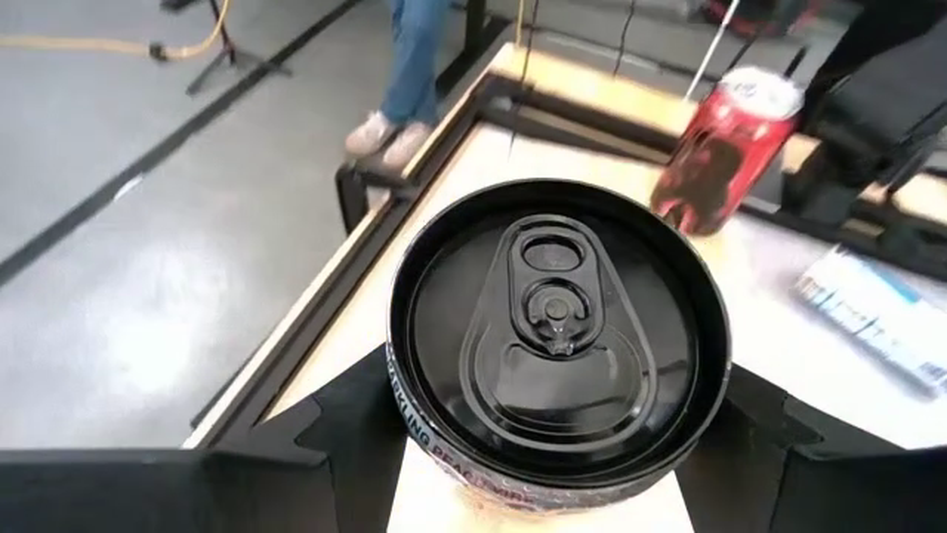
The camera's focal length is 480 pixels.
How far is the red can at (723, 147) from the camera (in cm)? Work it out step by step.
Actual span ≈ 6.1 cm
Edge pixels: (690, 123), (761, 174)
Apparent span = √((761 - 690)² + (174 - 123)²) = 87 px
Distance = focal length · actual span / apparent span = 480 · 6.1 / 87 = 33.7 cm
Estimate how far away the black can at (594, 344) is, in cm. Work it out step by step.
Actual span ≈ 5.5 cm
Edge pixels: (388, 344), (728, 344)
Apparent span = 728 - 388 = 340 px
Distance = focal length · actual span / apparent span = 480 · 5.5 / 340 = 7.8 cm
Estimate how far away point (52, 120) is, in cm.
169.4
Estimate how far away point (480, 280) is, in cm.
8.5
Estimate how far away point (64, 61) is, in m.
1.889
